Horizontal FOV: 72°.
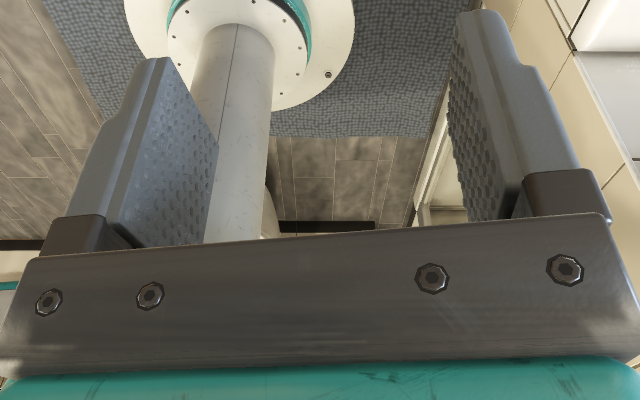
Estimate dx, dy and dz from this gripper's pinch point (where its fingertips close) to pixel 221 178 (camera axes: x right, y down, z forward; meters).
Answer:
(-0.159, -0.003, 0.585)

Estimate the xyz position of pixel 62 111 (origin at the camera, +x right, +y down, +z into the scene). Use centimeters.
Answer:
(-78.4, -27.0, 134.5)

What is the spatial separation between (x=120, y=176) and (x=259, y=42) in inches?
35.93

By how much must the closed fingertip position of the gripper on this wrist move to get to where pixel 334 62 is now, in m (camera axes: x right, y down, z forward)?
(0.038, -0.324, 1.014)

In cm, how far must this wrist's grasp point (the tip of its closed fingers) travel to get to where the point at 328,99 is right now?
119.5

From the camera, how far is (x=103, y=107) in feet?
4.290

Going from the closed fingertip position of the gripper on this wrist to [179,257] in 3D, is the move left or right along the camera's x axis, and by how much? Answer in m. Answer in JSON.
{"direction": "left", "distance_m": 0.023}

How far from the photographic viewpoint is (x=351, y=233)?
7.0cm

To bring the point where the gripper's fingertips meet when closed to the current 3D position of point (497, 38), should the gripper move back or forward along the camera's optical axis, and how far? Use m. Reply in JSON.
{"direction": "back", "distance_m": 0.030}

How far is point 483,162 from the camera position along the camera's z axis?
0.093 meters

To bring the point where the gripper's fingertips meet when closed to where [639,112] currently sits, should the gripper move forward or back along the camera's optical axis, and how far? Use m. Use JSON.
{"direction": "forward", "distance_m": 0.426}

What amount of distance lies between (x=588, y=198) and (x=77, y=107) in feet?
4.940

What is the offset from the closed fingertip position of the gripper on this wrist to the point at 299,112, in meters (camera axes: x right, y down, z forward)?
(-0.062, -0.233, 1.209)

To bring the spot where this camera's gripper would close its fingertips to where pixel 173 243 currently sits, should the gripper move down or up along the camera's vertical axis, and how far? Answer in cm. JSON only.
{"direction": "down", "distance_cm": 4.2}

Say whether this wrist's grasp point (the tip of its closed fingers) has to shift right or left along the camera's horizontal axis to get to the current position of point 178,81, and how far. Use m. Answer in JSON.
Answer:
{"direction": "left", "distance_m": 0.039}

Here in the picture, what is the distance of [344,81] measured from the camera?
4.063ft

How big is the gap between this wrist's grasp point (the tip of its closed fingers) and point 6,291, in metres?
0.604

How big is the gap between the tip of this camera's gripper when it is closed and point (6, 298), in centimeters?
59.9

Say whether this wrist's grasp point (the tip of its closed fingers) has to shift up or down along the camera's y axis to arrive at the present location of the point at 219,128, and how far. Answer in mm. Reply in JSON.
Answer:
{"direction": "up", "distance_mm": 93}

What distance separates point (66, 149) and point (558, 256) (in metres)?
1.691
